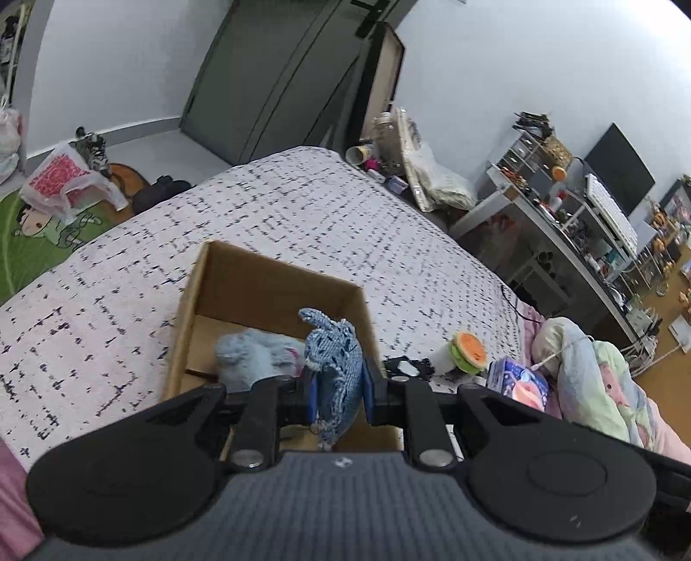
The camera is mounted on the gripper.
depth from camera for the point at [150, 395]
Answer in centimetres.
22.4 cm
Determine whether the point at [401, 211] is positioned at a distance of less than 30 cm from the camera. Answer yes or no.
No
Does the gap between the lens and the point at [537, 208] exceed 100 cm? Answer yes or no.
No
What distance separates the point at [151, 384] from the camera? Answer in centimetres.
23.0 cm
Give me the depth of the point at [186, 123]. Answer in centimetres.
137.2 cm
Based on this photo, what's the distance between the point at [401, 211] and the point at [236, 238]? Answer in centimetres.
46.3 cm
